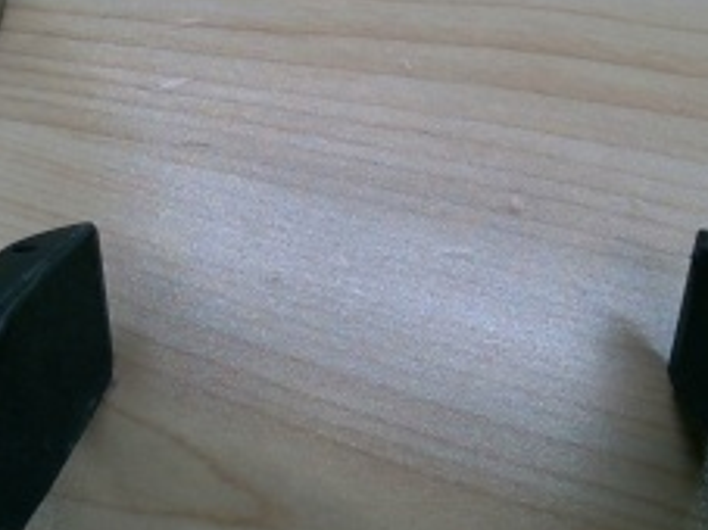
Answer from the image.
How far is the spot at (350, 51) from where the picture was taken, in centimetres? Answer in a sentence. Looking through the camera, the spot at (350, 51) is about 12.6 cm away.
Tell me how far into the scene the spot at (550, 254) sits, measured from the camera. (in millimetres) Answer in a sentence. The spot at (550, 254) sits 109 mm from the camera.
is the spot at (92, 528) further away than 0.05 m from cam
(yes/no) Yes
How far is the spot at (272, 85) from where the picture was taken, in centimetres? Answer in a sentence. Seen from the camera, the spot at (272, 85) lies at a depth of 12.2 cm.
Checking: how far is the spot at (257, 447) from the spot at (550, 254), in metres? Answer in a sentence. The straight-line distance between the spot at (257, 447) and the spot at (550, 254) is 0.054 m.
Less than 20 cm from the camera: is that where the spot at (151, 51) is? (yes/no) Yes
